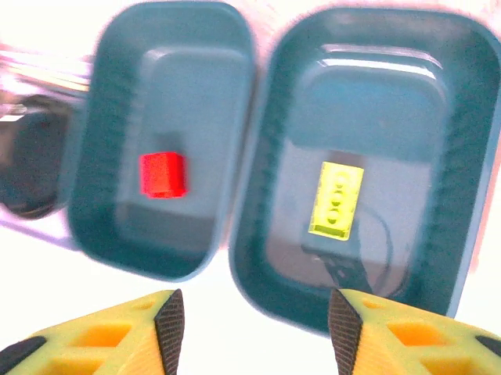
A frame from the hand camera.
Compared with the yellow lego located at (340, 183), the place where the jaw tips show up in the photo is lower.
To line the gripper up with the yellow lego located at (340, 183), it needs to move 3 in right.
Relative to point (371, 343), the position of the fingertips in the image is higher.
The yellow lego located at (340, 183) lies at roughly 11 in from the camera.
